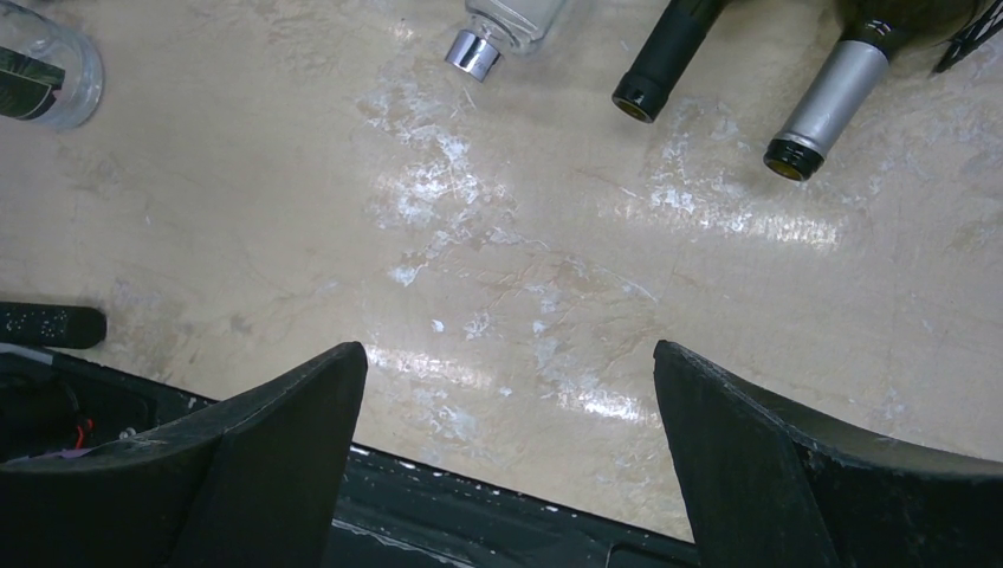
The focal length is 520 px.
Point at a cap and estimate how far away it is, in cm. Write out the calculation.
Position in the image: (474, 56)
Edges: (453, 43), (491, 65)
Size in pixels = √((491 - 453)² + (65 - 43)²) = 44 px
Real size ≈ 2.6 cm
Distance from the camera = focal length · real size / size in pixels = 520 · 2.6 / 44 = 30.7 cm
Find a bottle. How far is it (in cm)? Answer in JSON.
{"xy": [890, 26], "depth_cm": 25.6}
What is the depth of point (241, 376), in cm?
43.9
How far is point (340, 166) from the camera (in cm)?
40.8
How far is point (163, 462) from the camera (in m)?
0.067
